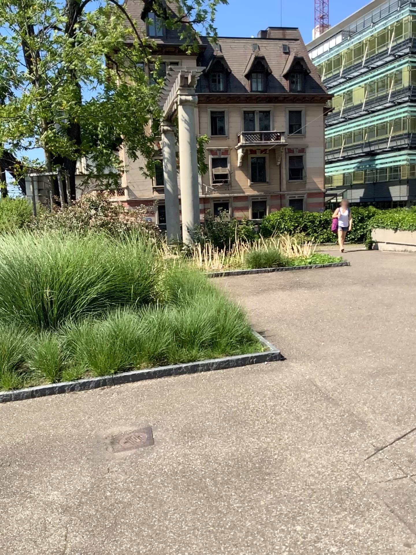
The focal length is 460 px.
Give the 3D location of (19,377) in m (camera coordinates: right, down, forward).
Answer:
(-1.65, 0.93, 4.05)

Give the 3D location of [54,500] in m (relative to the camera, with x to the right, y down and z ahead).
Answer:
(-0.80, 1.20, 2.40)

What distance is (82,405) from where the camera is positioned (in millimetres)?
3590

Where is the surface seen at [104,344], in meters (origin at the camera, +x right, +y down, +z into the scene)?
(-0.93, 0.66, 4.16)

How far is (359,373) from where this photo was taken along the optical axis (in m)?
3.80

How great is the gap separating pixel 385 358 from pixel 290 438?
1621 mm

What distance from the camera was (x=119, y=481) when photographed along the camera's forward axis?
100 inches

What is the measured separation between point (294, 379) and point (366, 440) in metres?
1.07

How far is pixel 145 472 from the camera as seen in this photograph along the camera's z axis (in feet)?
8.56

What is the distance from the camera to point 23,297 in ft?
14.7

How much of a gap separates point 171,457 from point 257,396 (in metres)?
0.98

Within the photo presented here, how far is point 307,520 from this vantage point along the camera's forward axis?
2111 millimetres

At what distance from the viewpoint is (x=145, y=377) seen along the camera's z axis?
4098mm

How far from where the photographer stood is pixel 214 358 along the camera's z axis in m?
4.28

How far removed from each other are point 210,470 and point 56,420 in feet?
4.46

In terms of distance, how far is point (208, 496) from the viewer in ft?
7.69

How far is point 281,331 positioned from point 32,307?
2.62 meters

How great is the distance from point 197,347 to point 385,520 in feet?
8.52
